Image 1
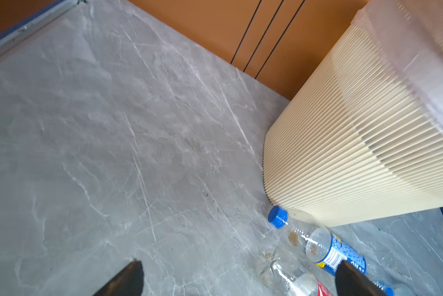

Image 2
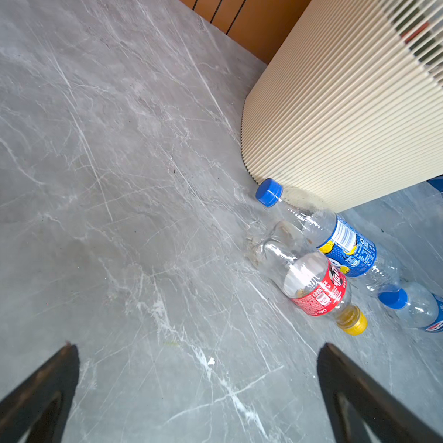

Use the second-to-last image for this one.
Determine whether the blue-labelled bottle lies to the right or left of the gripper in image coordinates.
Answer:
right
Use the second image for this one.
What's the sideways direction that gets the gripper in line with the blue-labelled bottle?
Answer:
right
